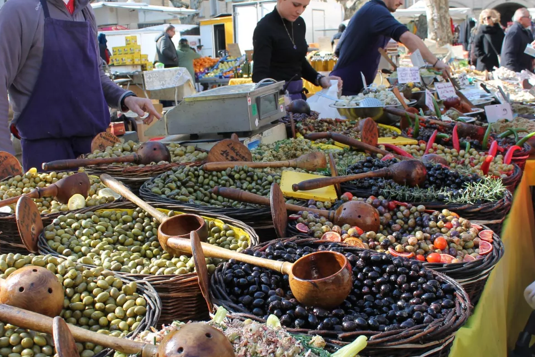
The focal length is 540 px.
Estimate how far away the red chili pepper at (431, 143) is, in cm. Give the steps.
Edges: (436, 129), (425, 154)
Real size ≈ 17.5 cm
Apparent size = √((436 − 425)² + (154 − 129)²) = 27 px
Depth = focal length × real size / apparent size = 540 × 17.5 / 27 = 350.0 cm
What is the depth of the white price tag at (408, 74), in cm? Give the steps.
Edges: (397, 76), (420, 76)
Real size ≈ 22.7 cm
Apparent size = 420 − 397 = 23 px
Depth = focal length × real size / apparent size = 540 × 22.7 / 23 = 533.0 cm
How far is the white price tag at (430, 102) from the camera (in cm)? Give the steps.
Edges: (428, 90), (430, 111)
Real size ≈ 18.0 cm
Apparent size = √((430 − 428)² + (111 − 90)²) = 21 px
Depth = focal length × real size / apparent size = 540 × 18.0 / 21 = 462.9 cm
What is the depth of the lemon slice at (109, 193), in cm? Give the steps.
Edges: (97, 192), (121, 196)
Real size ≈ 10.8 cm
Apparent size = √((121 − 97)² + (196 − 192)²) = 24 px
Depth = focal length × real size / apparent size = 540 × 10.8 / 24 = 243.0 cm
